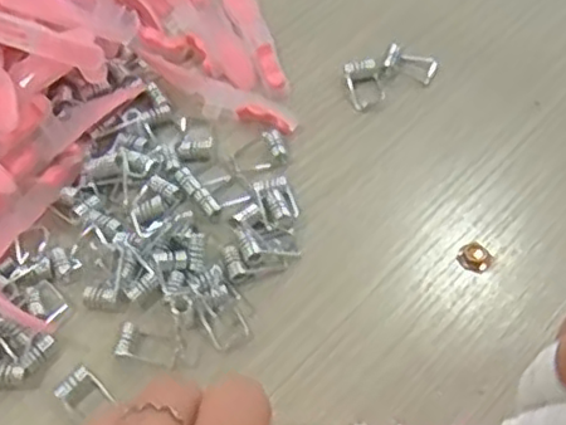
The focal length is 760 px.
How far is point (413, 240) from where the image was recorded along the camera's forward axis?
0.948 feet

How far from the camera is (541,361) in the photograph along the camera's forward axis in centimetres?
20.9

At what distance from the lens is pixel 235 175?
310 millimetres

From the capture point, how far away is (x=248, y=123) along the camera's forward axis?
0.33 meters

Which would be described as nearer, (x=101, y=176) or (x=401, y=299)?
(x=401, y=299)

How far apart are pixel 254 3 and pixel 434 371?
193 mm

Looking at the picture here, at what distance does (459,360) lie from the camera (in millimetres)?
262

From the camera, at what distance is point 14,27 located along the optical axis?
0.30m

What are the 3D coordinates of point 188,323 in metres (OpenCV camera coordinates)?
(-0.035, 0.041, 0.276)

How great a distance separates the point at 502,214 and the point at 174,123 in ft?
0.46

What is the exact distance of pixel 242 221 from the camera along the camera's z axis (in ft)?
0.94

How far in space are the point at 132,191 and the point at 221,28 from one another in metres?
0.10

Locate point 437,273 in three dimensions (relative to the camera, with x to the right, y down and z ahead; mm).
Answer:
(56, 22, 279)

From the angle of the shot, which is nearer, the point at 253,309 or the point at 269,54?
the point at 253,309

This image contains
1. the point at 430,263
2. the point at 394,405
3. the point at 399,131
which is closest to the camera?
the point at 394,405

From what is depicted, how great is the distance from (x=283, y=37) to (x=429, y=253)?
12.8cm

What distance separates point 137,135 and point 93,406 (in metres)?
0.12

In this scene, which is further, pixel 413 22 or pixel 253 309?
pixel 413 22

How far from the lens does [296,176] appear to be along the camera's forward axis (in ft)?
1.01

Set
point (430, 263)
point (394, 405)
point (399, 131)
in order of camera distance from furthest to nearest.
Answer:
point (399, 131) → point (430, 263) → point (394, 405)

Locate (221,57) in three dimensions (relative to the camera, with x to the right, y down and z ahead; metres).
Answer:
(-0.027, -0.069, 0.344)

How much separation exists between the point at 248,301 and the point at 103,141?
3.77 inches

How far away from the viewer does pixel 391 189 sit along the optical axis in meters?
0.30
